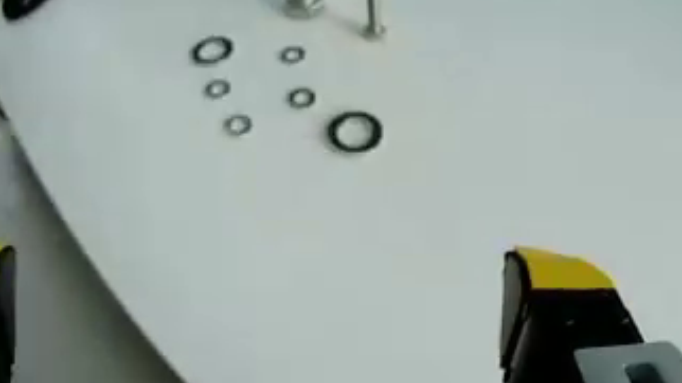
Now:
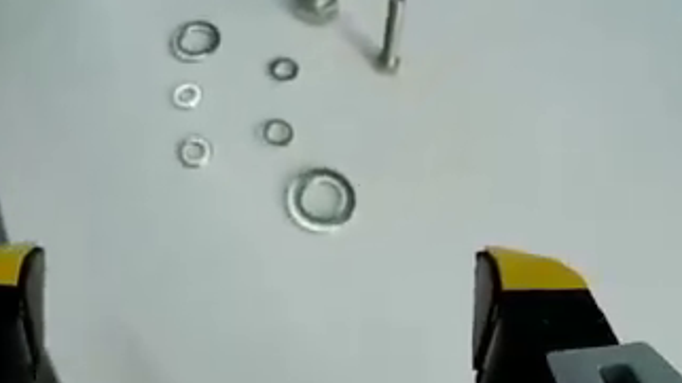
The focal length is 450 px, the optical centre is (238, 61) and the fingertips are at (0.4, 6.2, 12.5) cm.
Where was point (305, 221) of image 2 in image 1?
[343, 150]
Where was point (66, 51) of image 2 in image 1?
[95, 82]
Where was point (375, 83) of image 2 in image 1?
[370, 48]
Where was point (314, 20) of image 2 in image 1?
[306, 16]
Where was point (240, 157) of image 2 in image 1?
[275, 121]
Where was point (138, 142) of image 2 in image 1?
[184, 130]
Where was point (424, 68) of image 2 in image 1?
[408, 30]
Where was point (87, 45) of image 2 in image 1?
[115, 73]
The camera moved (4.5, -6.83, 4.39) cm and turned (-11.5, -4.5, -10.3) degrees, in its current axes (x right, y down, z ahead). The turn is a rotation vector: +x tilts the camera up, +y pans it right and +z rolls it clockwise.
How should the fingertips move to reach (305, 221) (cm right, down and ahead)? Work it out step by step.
Same point in image 1: (343, 150)
Lens distortion: small
With the camera's turn undone = (343, 150) rotated by (11.5, 4.5, 10.3) degrees = (368, 80)
Shift in y = 80 - 221 = -141 px
Pixels from centre = 80 - 61 = 19 px
Depth = (focal length × move down - pixels from centre × move ahead) / shift = (450 × (-6.83) - 19 × 4.39) / (-141) = (-3073.5 - 83.41) / (-141) = -3156.91 / (-141) = 22.4 cm
Right of the camera ≈ 3.5 cm
Down from the camera ≈ 8.4 cm
From the fingertips = (right, down, depth) - fingertips = (3.5, 8.4, 22.4) - (0.4, 6.2, 12.5) = (3.1, 2.2, 9.9) cm
Between the fingers? no
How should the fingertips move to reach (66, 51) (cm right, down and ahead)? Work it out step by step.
Same point in image 1: (95, 82)
Lens distortion: small
With the camera's turn undone = (95, 82) rotated by (11.5, 4.5, 10.3) degrees = (138, -31)
Shift in y = -31 - 51 = -82 px
Pixels from centre = -31 - 61 = -92 px
Depth = (focal length × move down - pixels from centre × move ahead) / shift = (450 × (-6.83) - (-92) × 4.39) / (-82) = (-3073.5 - (-403.88)) / (-82) = -2669.62 / (-82) = 32.6 cm
Right of the camera ≈ -13.1 cm
Down from the camera ≈ -0.7 cm
From the fingertips = (right, down, depth) - fingertips = (-13.1, -0.7, 32.6) - (0.4, 6.2, 12.5) = (-13.5, -6.9, 20.1) cm
Between the fingers? no
